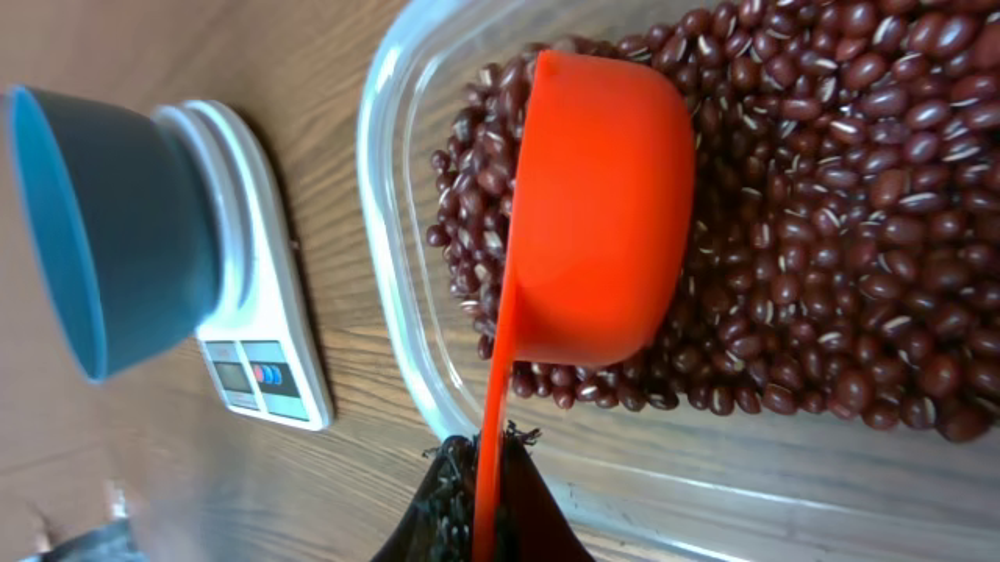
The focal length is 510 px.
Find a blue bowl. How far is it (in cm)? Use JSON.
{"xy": [113, 188], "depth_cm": 24.0}
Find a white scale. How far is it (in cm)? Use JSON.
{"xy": [255, 336], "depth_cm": 32.6}
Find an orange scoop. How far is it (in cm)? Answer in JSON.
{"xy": [605, 169], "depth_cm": 9.0}
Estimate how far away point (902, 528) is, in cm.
13.0
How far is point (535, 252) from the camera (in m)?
0.09
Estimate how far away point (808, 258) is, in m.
0.11
